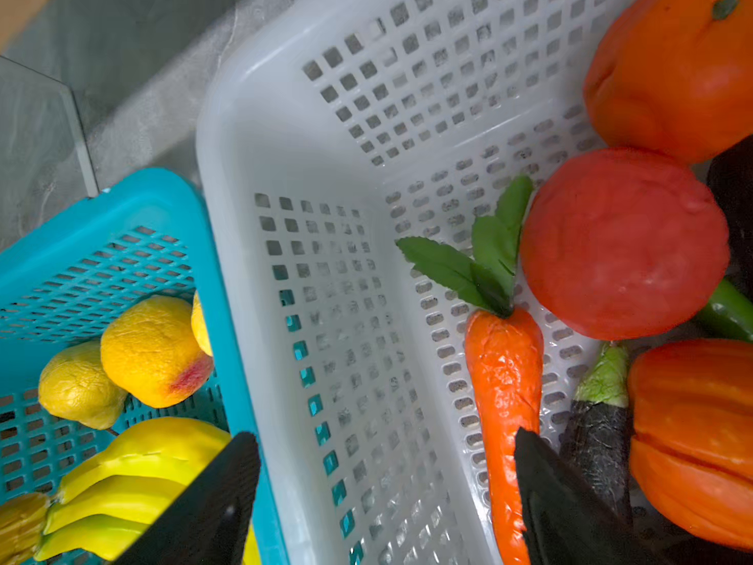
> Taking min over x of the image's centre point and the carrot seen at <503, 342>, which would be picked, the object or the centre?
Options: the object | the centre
the centre
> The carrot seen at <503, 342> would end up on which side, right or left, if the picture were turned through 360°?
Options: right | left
right
